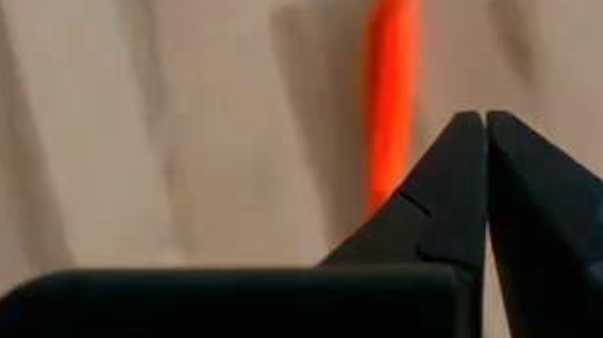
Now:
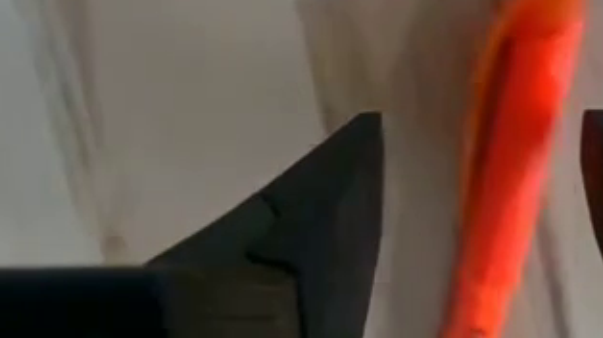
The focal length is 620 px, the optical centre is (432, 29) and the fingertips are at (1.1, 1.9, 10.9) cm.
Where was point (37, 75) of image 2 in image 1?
[130, 71]
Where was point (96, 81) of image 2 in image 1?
[162, 70]
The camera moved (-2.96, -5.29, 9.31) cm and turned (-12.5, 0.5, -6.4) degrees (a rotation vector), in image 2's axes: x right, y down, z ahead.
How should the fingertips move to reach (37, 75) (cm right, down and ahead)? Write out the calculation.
Same point in image 1: (130, 71)
Lens distortion: small
Without the rotation = (130, 71) rotated by (12.5, -0.5, 6.4) degrees = (123, -100)
Shift in y = -100 - 75 = -175 px
Pixels from centre = -100 - 29 = -129 px
Depth = (focal length * move down - pixels from centre * move ahead) / shift = (620 * (-5.29) - (-129) * 9.31) / (-175) = (-3279.8 - (-1200.99)) / (-175) = -2078.81 / (-175) = 11.9 cm
Right of the camera = (x - centre x) * depth / focal length = (37 - 432) * 11.9 / 620 = -7.6 cm
Down from the camera = (y - centre y) * depth / focal length = (75 - 29) * 11.9 / 620 = 0.9 cm
From the fingertips = (right, down, depth) - fingertips = (-7.6, 0.9, 11.9) - (1.1, 1.9, 10.9) = (-8.7, -1.0, 1.0) cm
Would the fingertips close on that exact spot? no
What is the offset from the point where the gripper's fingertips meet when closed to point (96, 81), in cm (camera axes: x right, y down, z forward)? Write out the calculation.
Same point in image 1: (162, 70)
Lens distortion: small
Without the rotation = (162, 70) rotated by (12.5, -0.5, 6.4) degrees = (156, -97)
Shift in y = -97 - 81 = -178 px
Pixels from centre = -97 - 29 = -126 px
Depth = (focal length * move down - pixels from centre * move ahead) / shift = (620 * (-5.29) - (-126) * 9.31) / (-178) = (-3279.8 - (-1173.06)) / (-178) = -2106.74 / (-178) = 11.8 cm
Right of the camera = (x - centre x) * depth / focal length = (96 - 432) * 11.8 / 620 = -6.4 cm
Down from the camera = (y - centre y) * depth / focal length = (81 - 29) * 11.8 / 620 = 1.0 cm
From the fingertips = (right, down, depth) - fingertips = (-6.4, 1.0, 11.8) - (1.1, 1.9, 10.9) = (-7.5, -0.9, 0.9) cm
Would the fingertips close on that exact spot? no
